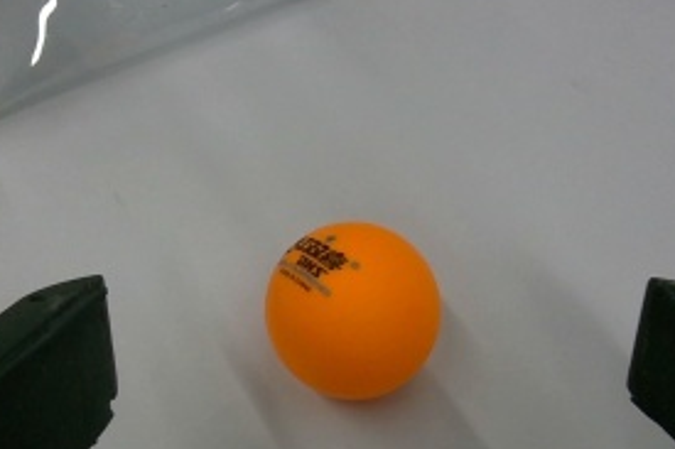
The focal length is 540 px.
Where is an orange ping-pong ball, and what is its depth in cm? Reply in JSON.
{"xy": [354, 307], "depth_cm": 10.3}
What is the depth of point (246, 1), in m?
0.204
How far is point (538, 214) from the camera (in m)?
0.160
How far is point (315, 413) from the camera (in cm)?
12.9
